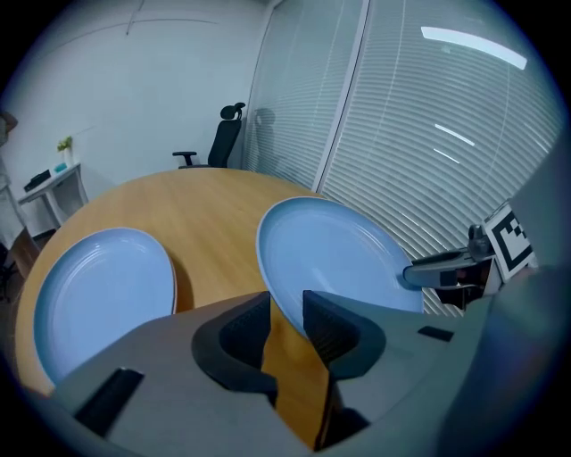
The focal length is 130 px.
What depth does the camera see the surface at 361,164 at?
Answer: 47 cm
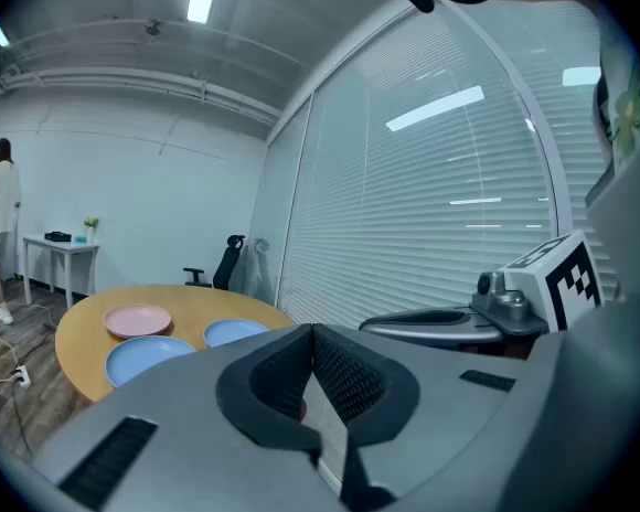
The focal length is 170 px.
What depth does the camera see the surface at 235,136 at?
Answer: 199 cm
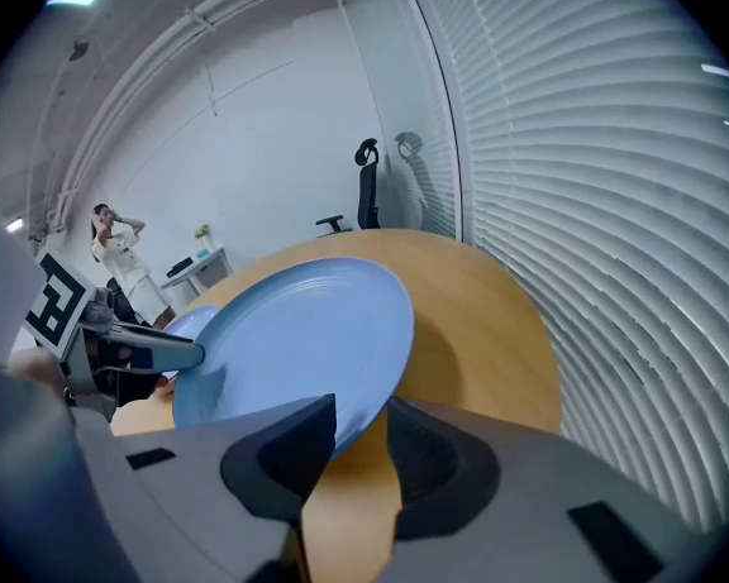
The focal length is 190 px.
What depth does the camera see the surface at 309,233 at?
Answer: 193 cm
